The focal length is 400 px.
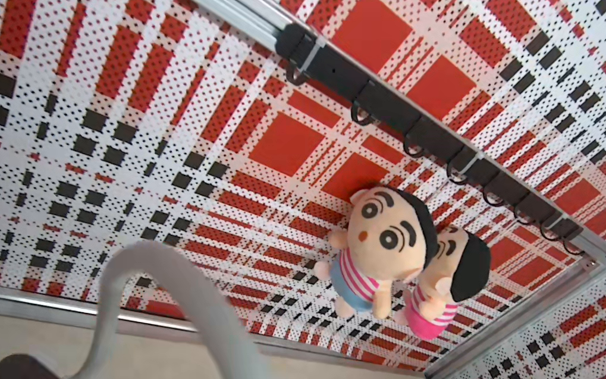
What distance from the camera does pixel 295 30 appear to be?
36.0 cm

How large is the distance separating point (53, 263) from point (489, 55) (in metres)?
0.602

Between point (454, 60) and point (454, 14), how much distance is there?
50 millimetres

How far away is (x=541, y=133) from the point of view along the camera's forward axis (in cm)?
55.9

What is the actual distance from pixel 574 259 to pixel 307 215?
0.579 m

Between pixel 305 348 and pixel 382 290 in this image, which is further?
pixel 305 348

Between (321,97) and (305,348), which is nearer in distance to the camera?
(321,97)

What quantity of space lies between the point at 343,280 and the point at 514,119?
0.296 meters

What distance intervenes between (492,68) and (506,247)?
37.4 centimetres

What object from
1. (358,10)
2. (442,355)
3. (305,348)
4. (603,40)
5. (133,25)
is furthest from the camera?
(442,355)

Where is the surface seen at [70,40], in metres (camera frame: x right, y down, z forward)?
(-0.207, -0.123, 0.361)

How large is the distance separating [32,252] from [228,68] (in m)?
0.359

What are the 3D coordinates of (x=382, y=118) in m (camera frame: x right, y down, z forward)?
(0.084, -0.069, 0.436)

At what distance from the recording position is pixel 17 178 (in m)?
0.441

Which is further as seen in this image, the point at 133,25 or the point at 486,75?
the point at 486,75

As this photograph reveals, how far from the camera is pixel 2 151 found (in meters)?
0.415

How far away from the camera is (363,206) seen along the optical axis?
51.8 cm

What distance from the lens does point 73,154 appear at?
437mm

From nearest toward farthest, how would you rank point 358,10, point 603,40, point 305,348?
point 358,10 < point 603,40 < point 305,348

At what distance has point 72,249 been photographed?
52.9 cm

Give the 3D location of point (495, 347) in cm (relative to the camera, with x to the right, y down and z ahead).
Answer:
(43.5, 33.9, 90.0)

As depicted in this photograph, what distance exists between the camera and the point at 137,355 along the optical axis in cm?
55.2

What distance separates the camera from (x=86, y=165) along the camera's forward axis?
1.477 ft
